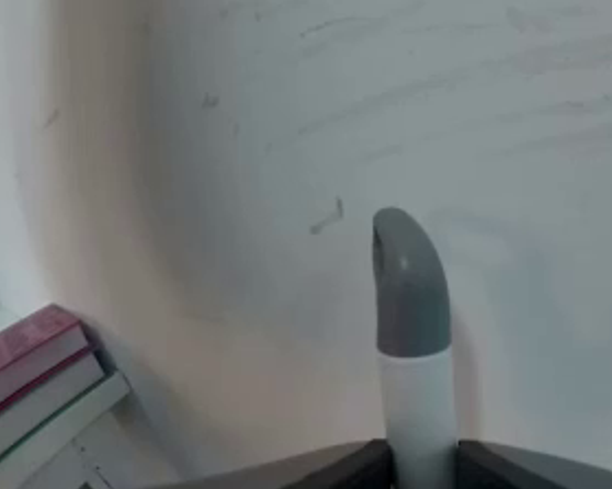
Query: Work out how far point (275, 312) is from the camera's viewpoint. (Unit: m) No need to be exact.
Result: approx. 0.17 metres
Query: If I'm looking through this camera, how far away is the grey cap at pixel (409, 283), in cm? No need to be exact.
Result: approx. 9 centimetres
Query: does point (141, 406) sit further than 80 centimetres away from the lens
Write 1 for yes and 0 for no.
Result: 0
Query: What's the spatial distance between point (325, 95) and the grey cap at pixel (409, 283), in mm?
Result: approx. 78 millimetres
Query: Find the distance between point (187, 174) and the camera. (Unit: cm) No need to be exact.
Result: approx. 18 centimetres
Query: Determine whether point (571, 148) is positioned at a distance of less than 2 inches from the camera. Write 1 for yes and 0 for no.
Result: 0
